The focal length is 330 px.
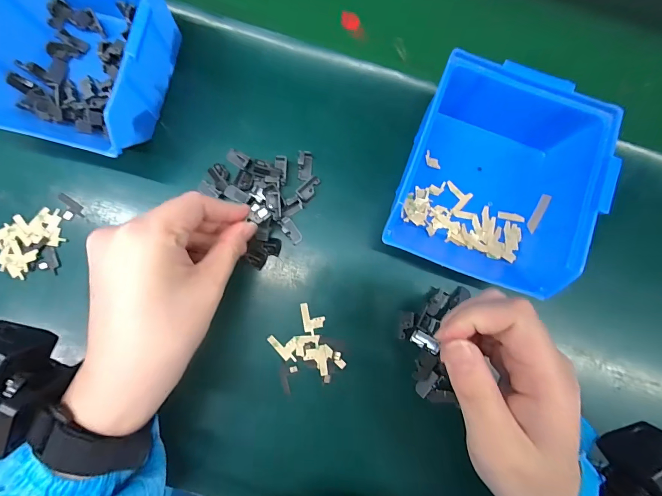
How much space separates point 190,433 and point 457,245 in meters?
0.25

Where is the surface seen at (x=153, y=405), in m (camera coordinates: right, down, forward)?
(-0.096, 0.086, 0.181)

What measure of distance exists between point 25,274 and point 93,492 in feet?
0.56

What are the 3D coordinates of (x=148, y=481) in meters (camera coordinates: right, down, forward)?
(-0.110, 0.140, 0.201)

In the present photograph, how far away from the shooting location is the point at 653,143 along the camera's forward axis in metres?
0.62

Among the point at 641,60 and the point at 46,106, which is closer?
the point at 46,106

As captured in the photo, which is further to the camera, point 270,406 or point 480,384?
point 270,406

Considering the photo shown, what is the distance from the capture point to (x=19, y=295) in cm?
25.2

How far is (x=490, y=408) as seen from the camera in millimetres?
160

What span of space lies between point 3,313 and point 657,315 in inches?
41.36

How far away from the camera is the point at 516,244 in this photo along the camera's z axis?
268mm

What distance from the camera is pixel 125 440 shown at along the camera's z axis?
0.575 feet

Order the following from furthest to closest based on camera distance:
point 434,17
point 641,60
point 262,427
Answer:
point 434,17, point 641,60, point 262,427

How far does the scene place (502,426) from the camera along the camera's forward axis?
160 millimetres

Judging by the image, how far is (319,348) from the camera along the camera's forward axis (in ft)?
0.84

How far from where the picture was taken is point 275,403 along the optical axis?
0.826 feet

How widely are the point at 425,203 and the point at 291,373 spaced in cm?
16.9

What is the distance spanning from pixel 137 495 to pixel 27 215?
22.0 centimetres

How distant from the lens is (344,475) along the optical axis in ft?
0.81

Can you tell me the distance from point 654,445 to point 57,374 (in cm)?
32.7

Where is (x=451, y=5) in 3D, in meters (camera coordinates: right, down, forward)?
(0.337, -0.680, 0.934)

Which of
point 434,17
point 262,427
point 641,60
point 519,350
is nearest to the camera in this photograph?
point 519,350
